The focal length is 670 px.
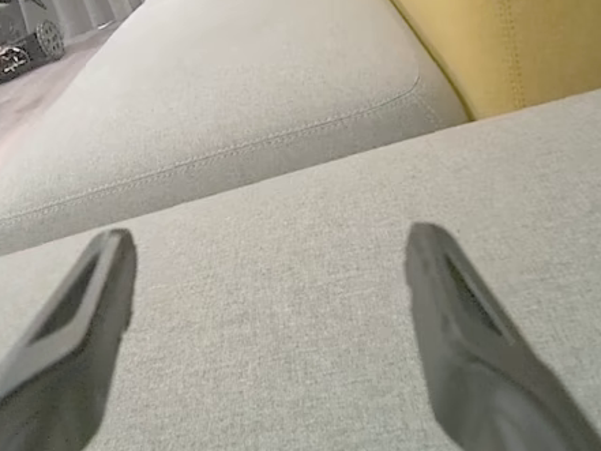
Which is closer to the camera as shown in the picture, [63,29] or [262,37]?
[262,37]

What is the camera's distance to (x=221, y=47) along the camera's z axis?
2.813ft

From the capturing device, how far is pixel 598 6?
549 millimetres

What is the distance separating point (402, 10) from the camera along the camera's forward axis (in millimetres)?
998

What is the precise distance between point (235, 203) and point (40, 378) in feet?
1.289

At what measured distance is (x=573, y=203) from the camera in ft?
1.105

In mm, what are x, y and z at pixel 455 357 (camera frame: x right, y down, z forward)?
(19, 16, 86)

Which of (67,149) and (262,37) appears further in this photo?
(262,37)

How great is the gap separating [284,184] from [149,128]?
0.998 feet

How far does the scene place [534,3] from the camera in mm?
556

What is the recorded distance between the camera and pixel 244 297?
34.4 centimetres

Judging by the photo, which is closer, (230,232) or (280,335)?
(280,335)

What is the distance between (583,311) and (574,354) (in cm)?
2.5

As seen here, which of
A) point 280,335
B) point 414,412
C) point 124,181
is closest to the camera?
point 414,412

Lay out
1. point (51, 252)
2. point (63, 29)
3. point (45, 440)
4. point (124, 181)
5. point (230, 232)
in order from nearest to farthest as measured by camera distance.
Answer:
point (45, 440), point (230, 232), point (51, 252), point (124, 181), point (63, 29)

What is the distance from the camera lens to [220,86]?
749mm

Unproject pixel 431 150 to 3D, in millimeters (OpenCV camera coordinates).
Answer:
(85, -49, 444)

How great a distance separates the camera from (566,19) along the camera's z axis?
0.558 metres

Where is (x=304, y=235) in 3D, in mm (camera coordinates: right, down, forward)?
(2, 5, 383)

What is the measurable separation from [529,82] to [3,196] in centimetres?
55.4

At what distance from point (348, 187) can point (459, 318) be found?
33.7 centimetres

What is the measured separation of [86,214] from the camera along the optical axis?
0.686 metres

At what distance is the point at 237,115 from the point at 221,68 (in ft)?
0.402
